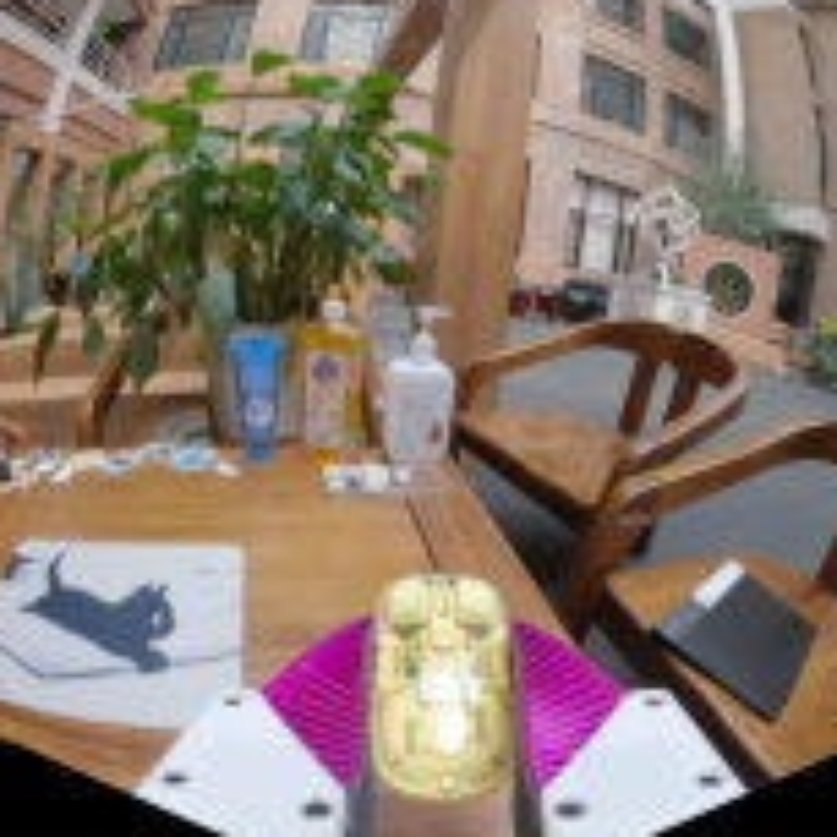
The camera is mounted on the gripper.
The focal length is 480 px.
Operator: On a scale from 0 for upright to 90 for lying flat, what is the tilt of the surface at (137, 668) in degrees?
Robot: 90 degrees
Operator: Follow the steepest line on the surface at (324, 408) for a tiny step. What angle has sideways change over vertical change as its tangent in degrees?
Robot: 0 degrees
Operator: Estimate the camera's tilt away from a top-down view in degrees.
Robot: 71 degrees
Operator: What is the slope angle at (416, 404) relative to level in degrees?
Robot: 88 degrees
